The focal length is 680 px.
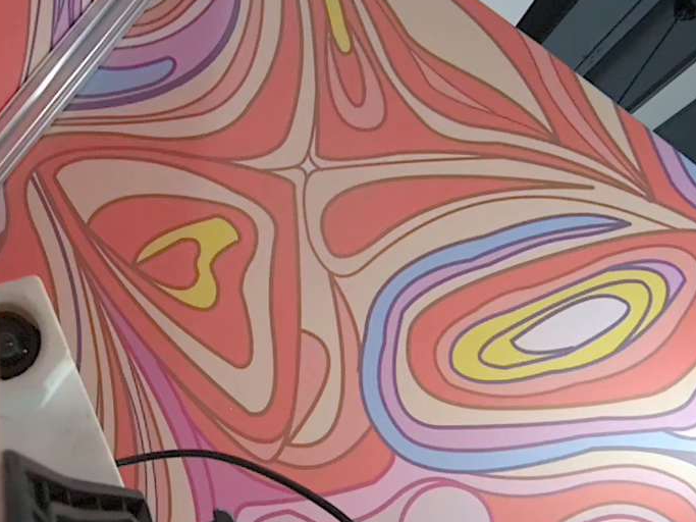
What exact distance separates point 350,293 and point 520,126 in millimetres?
251

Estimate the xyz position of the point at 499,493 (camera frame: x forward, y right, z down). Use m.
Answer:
(0.709, 0.147, 0.223)

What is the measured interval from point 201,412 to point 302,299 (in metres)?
0.151

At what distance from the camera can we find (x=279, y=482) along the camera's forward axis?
0.659 metres

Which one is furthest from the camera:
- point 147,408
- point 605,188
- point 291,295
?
point 605,188

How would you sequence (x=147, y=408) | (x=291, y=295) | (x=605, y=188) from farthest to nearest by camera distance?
(x=605, y=188), (x=291, y=295), (x=147, y=408)

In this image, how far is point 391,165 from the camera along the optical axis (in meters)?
0.772

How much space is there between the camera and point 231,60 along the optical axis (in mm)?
769

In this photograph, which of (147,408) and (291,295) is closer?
(147,408)

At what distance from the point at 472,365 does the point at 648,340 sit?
0.609 feet

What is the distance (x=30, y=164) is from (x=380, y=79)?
1.260ft

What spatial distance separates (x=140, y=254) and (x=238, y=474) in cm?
23.5

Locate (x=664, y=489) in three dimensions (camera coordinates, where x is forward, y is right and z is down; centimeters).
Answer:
(74.9, 31.2, 22.3)

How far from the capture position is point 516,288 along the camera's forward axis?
2.507 feet

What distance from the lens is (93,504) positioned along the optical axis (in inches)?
5.35

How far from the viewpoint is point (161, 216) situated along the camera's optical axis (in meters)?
0.707

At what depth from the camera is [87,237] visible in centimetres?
68.5

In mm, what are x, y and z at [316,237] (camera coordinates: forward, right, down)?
(735, -39, -20)

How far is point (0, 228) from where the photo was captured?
66.9 cm

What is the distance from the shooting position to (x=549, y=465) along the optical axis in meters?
0.727

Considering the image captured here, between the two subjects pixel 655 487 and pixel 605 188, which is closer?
pixel 655 487

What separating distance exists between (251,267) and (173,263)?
80 mm

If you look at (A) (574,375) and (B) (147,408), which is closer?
(B) (147,408)
